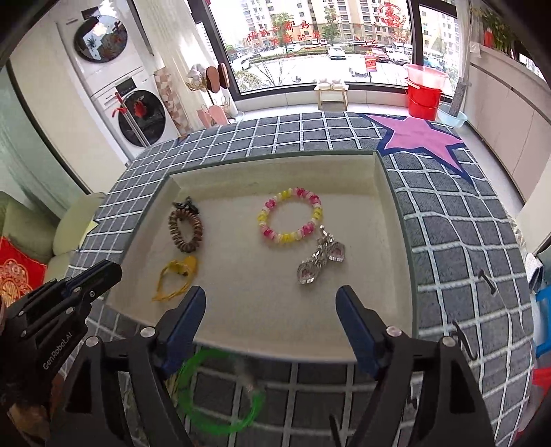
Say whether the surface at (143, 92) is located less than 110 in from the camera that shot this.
Yes.
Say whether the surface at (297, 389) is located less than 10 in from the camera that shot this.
Yes.
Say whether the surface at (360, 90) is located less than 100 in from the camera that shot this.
Yes.
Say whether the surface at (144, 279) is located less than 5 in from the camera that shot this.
No.
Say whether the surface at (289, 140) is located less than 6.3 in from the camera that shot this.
No.
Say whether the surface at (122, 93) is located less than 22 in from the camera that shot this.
No.
